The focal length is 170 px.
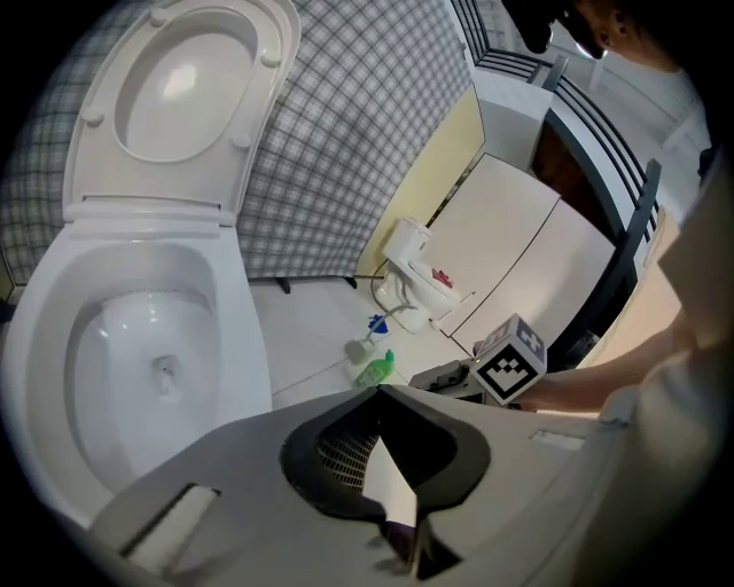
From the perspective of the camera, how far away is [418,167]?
3.222ft

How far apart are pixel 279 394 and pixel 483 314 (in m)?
1.69

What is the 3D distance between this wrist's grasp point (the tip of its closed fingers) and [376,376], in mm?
565

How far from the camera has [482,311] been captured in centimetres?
147.3

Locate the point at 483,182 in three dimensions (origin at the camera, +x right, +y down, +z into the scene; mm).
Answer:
(1139, -1136, 1381)

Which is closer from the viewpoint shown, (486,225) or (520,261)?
(520,261)

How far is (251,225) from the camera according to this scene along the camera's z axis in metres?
0.59

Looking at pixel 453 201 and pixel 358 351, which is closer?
pixel 358 351

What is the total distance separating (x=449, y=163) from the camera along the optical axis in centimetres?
112.6

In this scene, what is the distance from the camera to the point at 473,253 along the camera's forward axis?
4.969ft

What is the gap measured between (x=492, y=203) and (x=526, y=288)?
870 millimetres

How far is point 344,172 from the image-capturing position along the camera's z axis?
0.70 metres

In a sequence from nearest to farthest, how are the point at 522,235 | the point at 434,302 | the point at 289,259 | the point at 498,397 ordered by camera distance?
the point at 498,397 → the point at 289,259 → the point at 434,302 → the point at 522,235

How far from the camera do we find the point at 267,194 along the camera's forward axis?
0.55 meters

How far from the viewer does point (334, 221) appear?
2.857 ft

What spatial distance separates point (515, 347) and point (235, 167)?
538 millimetres

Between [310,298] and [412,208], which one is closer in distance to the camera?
[310,298]

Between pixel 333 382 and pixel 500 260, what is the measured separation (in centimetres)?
169.4

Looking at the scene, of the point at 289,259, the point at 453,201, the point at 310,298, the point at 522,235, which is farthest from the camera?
the point at 453,201

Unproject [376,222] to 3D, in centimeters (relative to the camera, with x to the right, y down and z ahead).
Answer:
(4.5, -47.9, 109.2)

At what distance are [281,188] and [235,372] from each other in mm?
694

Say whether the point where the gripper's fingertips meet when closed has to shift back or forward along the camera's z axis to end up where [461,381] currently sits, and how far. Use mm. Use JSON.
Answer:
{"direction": "forward", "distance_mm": 118}

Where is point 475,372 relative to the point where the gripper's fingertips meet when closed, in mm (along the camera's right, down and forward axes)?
(115, 36, 65)

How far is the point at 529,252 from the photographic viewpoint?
4.029 feet

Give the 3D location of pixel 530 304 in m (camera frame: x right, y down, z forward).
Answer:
(1.451, 0.080, 1.241)

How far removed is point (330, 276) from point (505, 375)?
1233 mm

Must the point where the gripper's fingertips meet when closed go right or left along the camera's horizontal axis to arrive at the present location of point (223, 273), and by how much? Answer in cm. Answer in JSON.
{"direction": "left", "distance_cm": 23.2}
